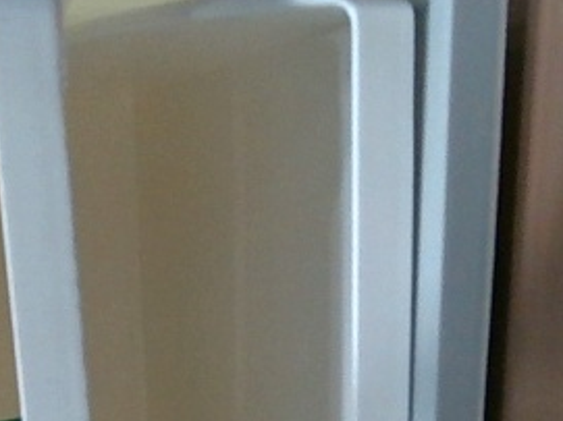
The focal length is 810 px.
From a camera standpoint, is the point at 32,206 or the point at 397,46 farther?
the point at 397,46

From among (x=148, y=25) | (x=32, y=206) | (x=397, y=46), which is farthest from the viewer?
(x=148, y=25)

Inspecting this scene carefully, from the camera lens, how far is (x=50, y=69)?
13.9 centimetres

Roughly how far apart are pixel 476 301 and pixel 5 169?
0.10 m

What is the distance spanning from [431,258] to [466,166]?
1.9cm

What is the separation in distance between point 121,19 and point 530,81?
85 mm

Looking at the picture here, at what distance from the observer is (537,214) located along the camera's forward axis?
0.16 m

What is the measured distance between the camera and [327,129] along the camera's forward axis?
0.18 m

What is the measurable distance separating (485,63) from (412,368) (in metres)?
0.06

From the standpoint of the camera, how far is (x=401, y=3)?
0.521 feet

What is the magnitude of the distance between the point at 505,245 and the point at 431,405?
0.118ft

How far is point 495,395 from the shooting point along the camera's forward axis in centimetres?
17.1

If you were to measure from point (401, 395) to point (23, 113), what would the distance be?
0.302 feet

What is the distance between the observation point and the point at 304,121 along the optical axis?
194 mm

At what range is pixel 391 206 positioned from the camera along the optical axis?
164 millimetres

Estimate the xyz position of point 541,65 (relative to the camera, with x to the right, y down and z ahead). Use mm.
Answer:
(48, -26, 160)

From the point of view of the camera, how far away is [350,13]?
15.8cm

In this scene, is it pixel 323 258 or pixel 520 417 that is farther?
pixel 323 258

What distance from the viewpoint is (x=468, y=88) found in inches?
6.34

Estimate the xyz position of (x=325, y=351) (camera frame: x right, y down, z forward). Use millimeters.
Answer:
(10, 33, 186)

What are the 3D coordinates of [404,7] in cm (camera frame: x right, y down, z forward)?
(2.2, -3.7, 15.8)

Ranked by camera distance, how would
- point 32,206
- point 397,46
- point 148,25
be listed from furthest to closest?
point 148,25
point 397,46
point 32,206
